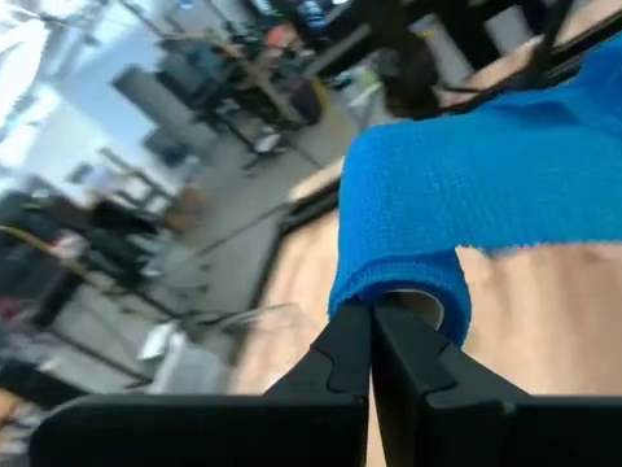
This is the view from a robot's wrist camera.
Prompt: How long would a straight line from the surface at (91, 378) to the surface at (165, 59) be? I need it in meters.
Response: Straight line: 2.865 m.

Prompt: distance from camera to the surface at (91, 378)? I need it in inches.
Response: It's about 119.6 in away.

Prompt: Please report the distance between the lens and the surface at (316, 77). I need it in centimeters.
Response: Roughly 108.4 cm.

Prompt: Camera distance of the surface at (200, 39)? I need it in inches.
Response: 159.2 in.

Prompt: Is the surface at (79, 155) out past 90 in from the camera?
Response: Yes.

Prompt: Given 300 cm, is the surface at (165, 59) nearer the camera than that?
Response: No.

